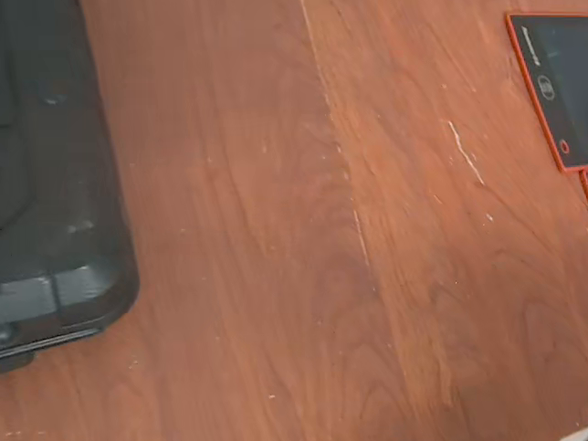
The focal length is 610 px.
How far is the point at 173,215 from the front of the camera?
0.385 m

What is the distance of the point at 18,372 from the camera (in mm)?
346

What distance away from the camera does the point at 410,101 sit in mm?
447

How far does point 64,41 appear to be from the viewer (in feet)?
1.077

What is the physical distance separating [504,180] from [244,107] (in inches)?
7.61

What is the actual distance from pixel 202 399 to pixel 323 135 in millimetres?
174

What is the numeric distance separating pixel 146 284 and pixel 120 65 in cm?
13.3

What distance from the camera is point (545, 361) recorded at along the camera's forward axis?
0.397m

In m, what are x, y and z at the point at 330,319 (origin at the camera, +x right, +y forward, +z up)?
(0.025, 0.381, -0.056)

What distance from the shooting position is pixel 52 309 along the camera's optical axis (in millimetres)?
292

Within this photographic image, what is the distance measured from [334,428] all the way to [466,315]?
4.33 inches

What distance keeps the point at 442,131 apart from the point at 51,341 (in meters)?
0.276

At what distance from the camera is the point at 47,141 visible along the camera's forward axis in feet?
1.009

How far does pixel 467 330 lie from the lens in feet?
1.292

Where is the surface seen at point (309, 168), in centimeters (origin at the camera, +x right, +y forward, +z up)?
(1.4, 41.2, 3.2)

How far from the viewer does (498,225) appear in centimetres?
42.5

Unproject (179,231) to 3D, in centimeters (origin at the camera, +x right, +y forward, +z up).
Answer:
(-6.1, 38.3, -0.6)
